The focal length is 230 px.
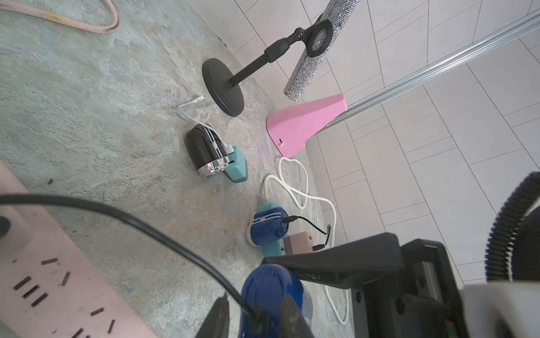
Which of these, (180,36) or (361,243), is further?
(180,36)

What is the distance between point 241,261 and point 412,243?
0.803 feet

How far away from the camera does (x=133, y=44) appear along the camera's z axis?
0.296 m

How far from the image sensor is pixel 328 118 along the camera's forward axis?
23.74 inches

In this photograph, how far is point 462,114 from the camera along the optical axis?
0.794 metres

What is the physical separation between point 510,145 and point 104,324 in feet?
3.262

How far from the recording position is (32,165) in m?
0.160

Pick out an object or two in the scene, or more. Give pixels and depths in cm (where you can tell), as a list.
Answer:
- microphone (323, 29): 39.0 cm
- black shaver (203, 150): 31.0 cm
- black cable (150, 232)
- pink wedge (305, 125): 60.9 cm
- pink power strip (44, 277): 13.6 cm
- blue electric shaver (270, 288): 12.0 cm

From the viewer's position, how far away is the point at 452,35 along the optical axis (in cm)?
75.2

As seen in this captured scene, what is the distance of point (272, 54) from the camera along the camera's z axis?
417 mm

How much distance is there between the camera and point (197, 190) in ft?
1.008

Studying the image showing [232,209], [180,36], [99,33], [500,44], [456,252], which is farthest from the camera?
[500,44]

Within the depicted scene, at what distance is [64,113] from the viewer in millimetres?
192

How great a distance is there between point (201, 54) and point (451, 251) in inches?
33.15

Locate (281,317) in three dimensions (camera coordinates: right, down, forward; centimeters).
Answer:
(0.4, 5.6, 9.1)

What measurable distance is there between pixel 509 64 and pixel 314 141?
64.0 centimetres

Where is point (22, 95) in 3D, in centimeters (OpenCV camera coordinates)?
(-19.7, -5.5, 17.0)
